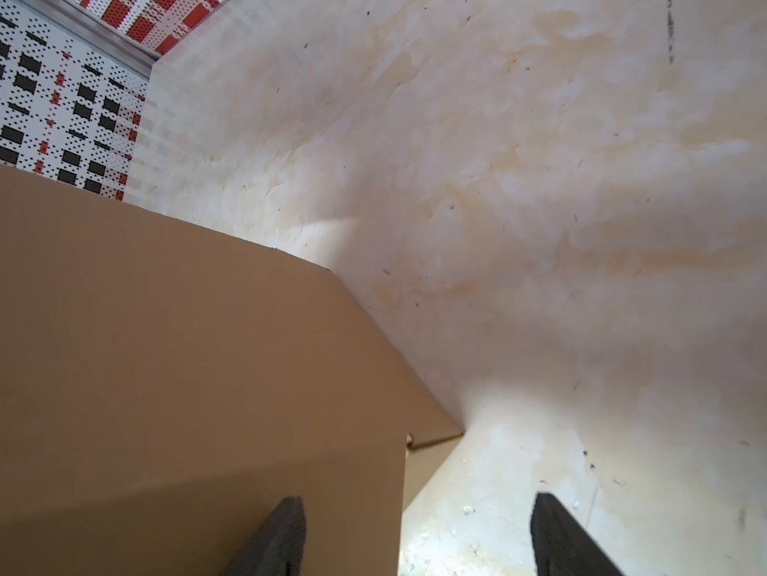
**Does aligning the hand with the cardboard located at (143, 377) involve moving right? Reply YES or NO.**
NO

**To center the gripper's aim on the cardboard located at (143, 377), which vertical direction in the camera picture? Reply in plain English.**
To point right at the cardboard located at (143, 377), the image-frame shift for the gripper is up.

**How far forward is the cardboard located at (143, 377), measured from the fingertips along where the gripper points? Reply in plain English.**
The approach depth from the fingertips to the cardboard located at (143, 377) is about 0.8 inches.

